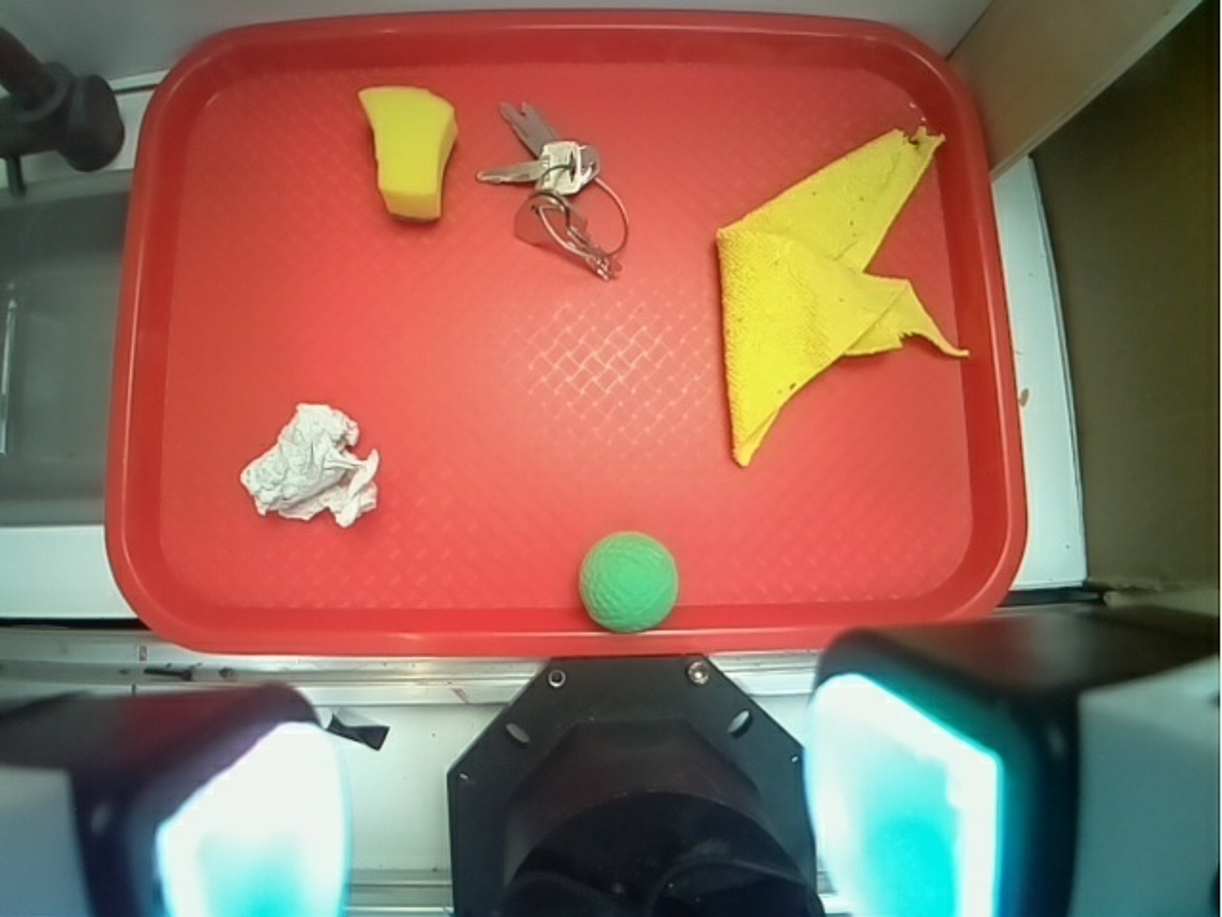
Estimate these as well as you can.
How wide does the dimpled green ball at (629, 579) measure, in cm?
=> Approximately 4.5 cm.
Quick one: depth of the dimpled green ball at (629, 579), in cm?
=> Estimated at 28.3 cm.
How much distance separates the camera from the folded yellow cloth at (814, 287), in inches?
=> Somewhere near 12.6 in.
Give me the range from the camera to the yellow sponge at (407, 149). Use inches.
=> Roughly 12.3 in.
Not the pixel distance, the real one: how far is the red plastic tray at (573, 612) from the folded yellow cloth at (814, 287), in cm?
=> I'd say 20.5 cm.
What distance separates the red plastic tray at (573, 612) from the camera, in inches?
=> 12.1 in.
